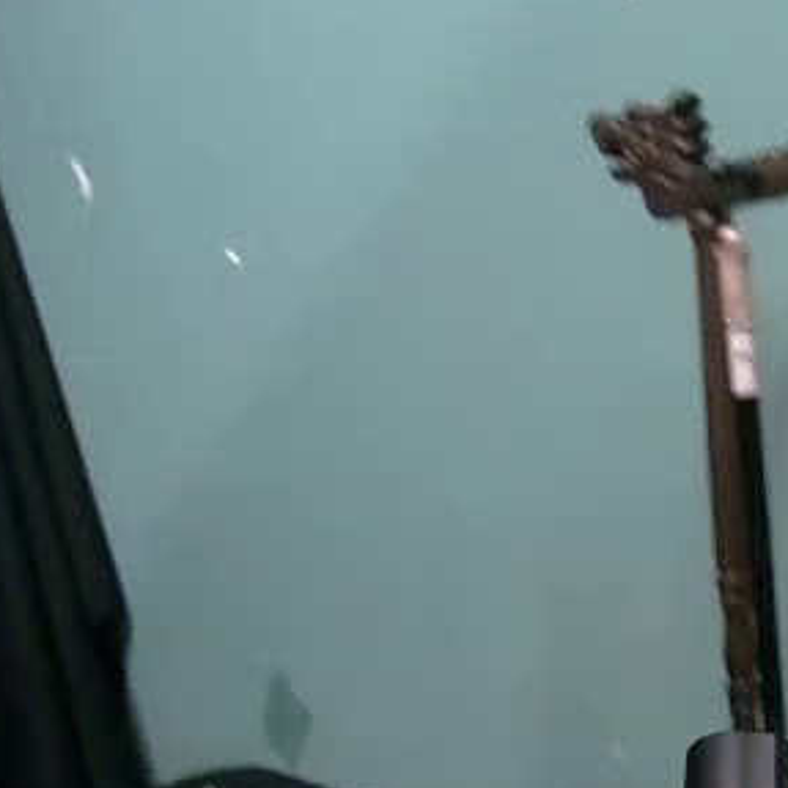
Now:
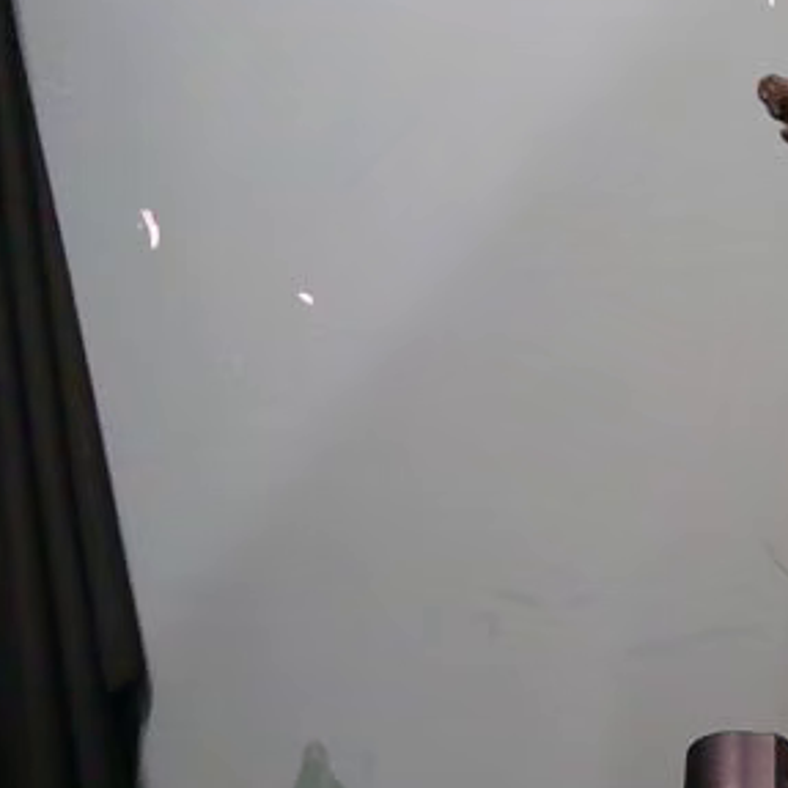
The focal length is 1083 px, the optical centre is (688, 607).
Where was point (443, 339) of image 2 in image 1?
[358, 303]
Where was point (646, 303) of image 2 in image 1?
[536, 279]
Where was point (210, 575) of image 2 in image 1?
[170, 514]
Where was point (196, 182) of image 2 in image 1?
[117, 136]
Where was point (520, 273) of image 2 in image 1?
[422, 244]
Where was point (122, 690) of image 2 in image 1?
[102, 625]
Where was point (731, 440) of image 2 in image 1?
[618, 411]
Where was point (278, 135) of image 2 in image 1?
[189, 95]
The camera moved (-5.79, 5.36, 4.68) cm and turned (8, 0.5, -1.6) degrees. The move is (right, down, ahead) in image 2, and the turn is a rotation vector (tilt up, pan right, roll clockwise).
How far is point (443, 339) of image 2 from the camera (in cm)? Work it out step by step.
In image 1: (358, 303)
Lens distortion: small
With the camera's turn undone = (358, 303) rotated by (-8, -0.5, 1.6) degrees = (364, 452)
Parallax in y = 452 - 339 = 113 px
Pixels from centre = 452 - 607 = -155 px
Depth = (focal length * move down - pixels from centre * move ahead) / parallax = (1083 * 5.36 - (-155) * 4.68) / 113 = (5804.88 - (-725.4)) / 113 = 6530.28 / 113 = 57.8 cm
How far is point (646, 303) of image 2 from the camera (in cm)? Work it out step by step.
In image 1: (536, 279)
Lens distortion: small
With the camera's turn undone = (536, 279) rotated by (-8, -0.5, 1.6) degrees = (538, 434)
Parallax in y = 434 - 303 = 131 px
Pixels from centre = 434 - 607 = -173 px
Depth = (focal length * move down - pixels from centre * move ahead) / parallax = (1083 * 5.36 - (-173) * 4.68) / 131 = (5804.88 - (-809.64)) / 131 = 6614.52 / 131 = 50.5 cm
